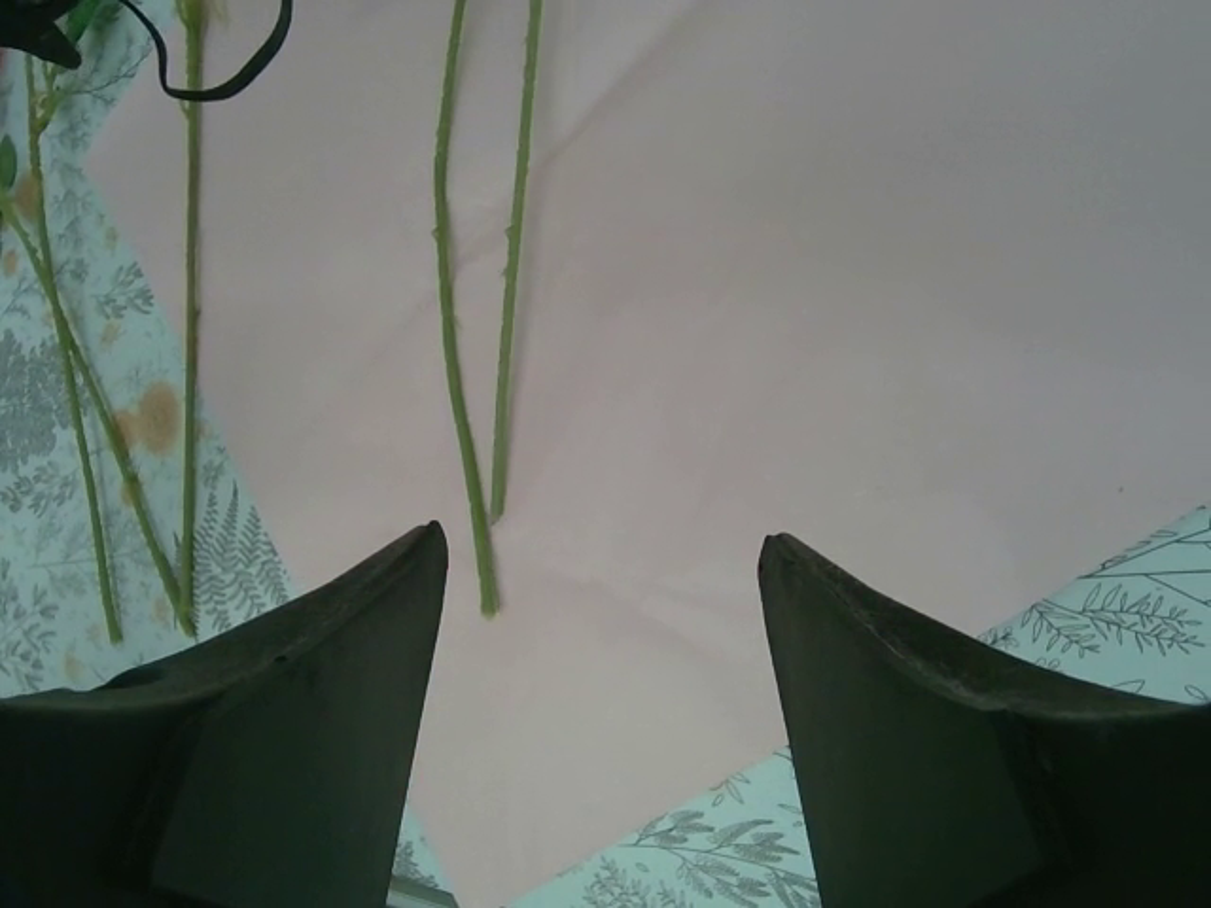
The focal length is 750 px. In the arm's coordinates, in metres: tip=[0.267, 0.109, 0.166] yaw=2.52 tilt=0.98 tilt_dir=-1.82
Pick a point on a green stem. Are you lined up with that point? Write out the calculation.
Green stem: pixel (502, 434)
Spot straight below the gripper: (797, 506)
Offset right in the image ≈ -0.136 m
Offset up in the image ≈ 0.029 m
Image right, in the arm's axes = (cos(yaw), sin(yaw)) = (cos(2.52), sin(2.52)) = (-0.813, 0.582)
Image up, in the arm's axes = (-sin(yaw), cos(yaw)) = (-0.582, -0.813)
Move = offset right × image right + offset up × image up = -0.136 × (-0.813, 0.582) + 0.029 × (-0.582, -0.813) = (0.094, -0.103) m
Goal = tip + move = (0.267, 0.109) + (0.094, -0.103) = (0.361, 0.006) m
Distance to move = √(0.094² + (-0.103)²) = 0.139 m
Lined up (within 0.02 m)? 0.139 ≥ 0.02, so no
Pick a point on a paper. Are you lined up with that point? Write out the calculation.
Paper: pixel (863, 288)
Spot straight below the gripper: (797, 506)
Offset right in the image ≈ 0.024 m
Offset up in the image ≈ 0.081 m
Image right, in the arm's axes = (cos(yaw), sin(yaw)) = (cos(2.52), sin(2.52)) = (-0.813, 0.582)
Image up, in the arm's axes = (-sin(yaw), cos(yaw)) = (-0.582, -0.813)
Move = offset right × image right + offset up × image up = 0.024 × (-0.813, 0.582) + 0.081 × (-0.582, -0.813) = (-0.067, -0.052) m
Goal = tip + move = (0.267, 0.109) + (-0.067, -0.052) = (0.200, 0.057) m
Distance to move = √((-0.067)² + (-0.052)²) = 0.085 m
Lined up (within 0.02 m)? 0.085 ≥ 0.02, so no
